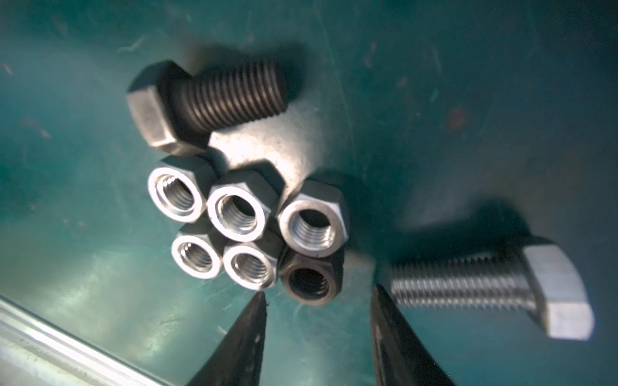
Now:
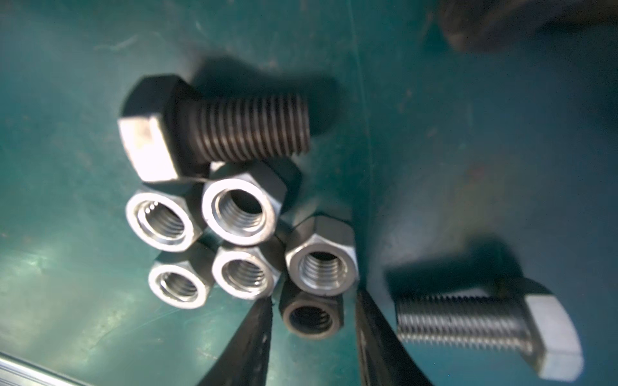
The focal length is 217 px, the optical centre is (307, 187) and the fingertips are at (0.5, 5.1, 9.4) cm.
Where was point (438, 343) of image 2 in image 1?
[435, 306]
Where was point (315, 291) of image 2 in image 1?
[309, 252]
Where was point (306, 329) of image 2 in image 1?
[306, 295]
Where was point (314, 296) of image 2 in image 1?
[308, 258]
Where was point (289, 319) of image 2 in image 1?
[289, 284]
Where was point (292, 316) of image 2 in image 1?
[291, 280]
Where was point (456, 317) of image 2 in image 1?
[452, 278]
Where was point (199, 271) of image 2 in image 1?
[214, 244]
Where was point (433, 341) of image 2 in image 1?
[429, 305]
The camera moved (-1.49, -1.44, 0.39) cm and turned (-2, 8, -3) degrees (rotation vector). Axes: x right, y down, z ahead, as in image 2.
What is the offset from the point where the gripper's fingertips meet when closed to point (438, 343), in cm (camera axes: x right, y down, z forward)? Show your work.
Match in image 1: (435, 306)
Lens distortion: small
Without the rotation = (435, 306) rotated by (2, -8, 3) degrees = (390, 294)
Shift in y = 294 - 343 = -49 px
Pixels from centre = 294 - 187 = 107 px
Depth = (focal length × move down - pixels from centre × move ahead) / shift = (217 × (-1.44) - 107 × 0.39) / (-49) = (-312.48 - 41.73) / (-49) = -354.21 / (-49) = 7.2 cm
Right of the camera ≈ 4.4 cm
Down from the camera ≈ 4.9 cm
Offset = (right, down, depth) - fingertips = (4.4, 4.9, 7.2) - (0.5, 5.1, 9.4) = (3.9, -0.2, -2.2) cm
If I closed now, would that point be between the fingertips? maybe
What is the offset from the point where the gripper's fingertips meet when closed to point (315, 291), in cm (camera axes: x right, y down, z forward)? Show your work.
Match in image 1: (309, 252)
Lens distortion: small
Without the rotation = (309, 252) rotated by (2, -8, 3) degrees = (275, 244)
Shift in y = 244 - 291 = -47 px
Pixels from centre = 244 - 187 = 57 px
Depth = (focal length × move down - pixels from centre × move ahead) / shift = (217 × (-1.44) - 57 × 0.39) / (-47) = (-312.48 - 22.23) / (-47) = -334.71 / (-47) = 7.1 cm
Right of the camera ≈ 0.3 cm
Down from the camera ≈ 3.2 cm
Offset = (right, down, depth) - fingertips = (0.3, 3.2, 7.1) - (0.5, 5.1, 9.4) = (-0.2, -1.9, -2.3) cm
If I closed now, would that point be between the fingertips? no
